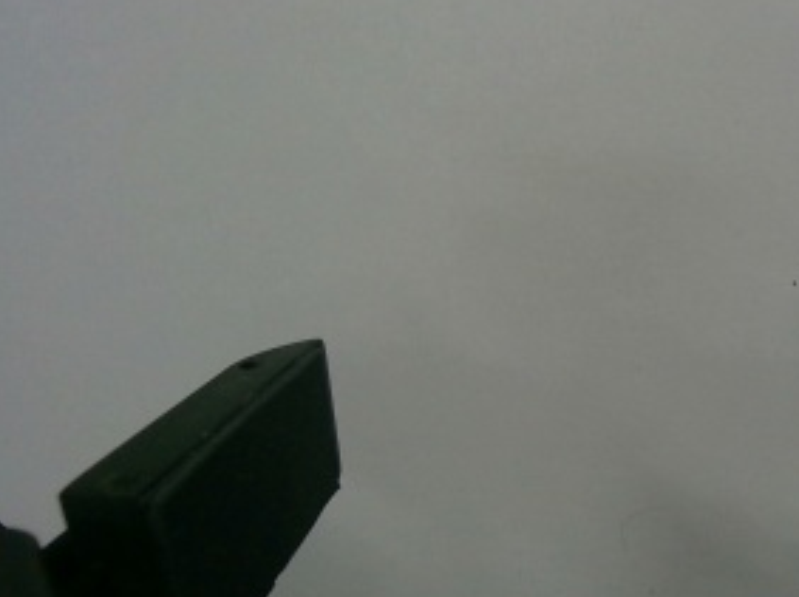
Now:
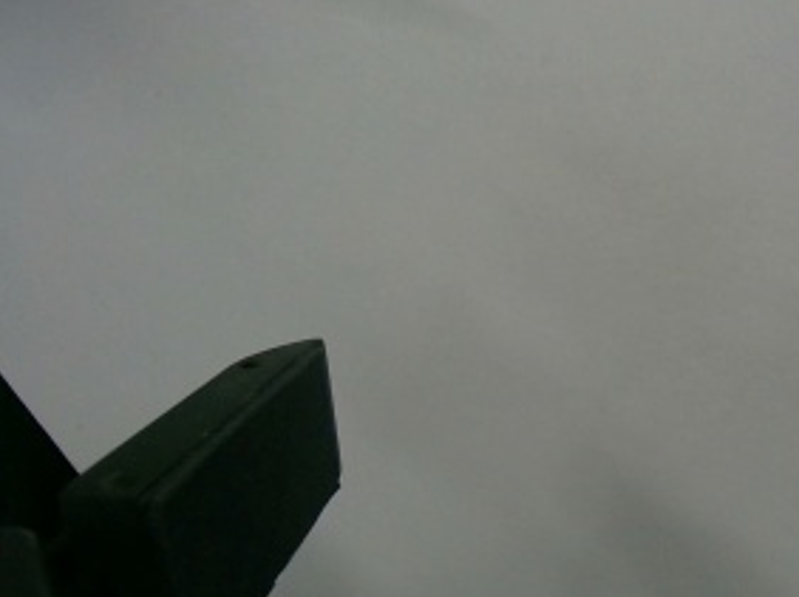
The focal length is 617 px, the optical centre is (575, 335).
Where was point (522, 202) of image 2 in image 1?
[350, 125]
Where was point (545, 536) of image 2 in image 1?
[400, 424]
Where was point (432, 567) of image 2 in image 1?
hidden
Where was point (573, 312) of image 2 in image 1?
[409, 217]
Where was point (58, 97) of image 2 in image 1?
out of view
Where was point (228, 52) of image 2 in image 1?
[29, 31]
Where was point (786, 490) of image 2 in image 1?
[633, 341]
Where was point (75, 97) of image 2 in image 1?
out of view
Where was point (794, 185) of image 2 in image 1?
[616, 68]
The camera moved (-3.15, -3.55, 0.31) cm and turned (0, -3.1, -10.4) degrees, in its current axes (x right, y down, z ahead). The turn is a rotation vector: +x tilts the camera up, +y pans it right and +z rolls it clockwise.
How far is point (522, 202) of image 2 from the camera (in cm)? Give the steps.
Same point in image 1: (350, 125)
Lens distortion: small
With the camera's turn undone = (350, 125) rotated by (0, 3.1, 10.4) degrees = (428, 95)
Parallax in y = 95 - 202 = -107 px
Pixels from centre = 95 - 335 = -240 px
Depth = (focal length × move down - pixels from centre × move ahead) / parallax = (617 × (-3.55) - (-240) × 0.31) / (-107) = (-2190.35 - (-74.4)) / (-107) = -2115.95 / (-107) = 19.8 cm
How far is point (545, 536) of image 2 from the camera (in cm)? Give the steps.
Same point in image 1: (400, 424)
Lens distortion: small
With the camera's turn undone = (400, 424) rotated by (0, 3.1, 10.4) degrees = (422, 393)
Parallax in y = 393 - 536 = -143 px
Pixels from centre = 393 - 335 = 58 px
Depth = (focal length × move down - pixels from centre × move ahead) / parallax = (617 × (-3.55) - 58 × 0.31) / (-143) = (-2190.35 - 17.98) / (-143) = -2208.33 / (-143) = 15.4 cm
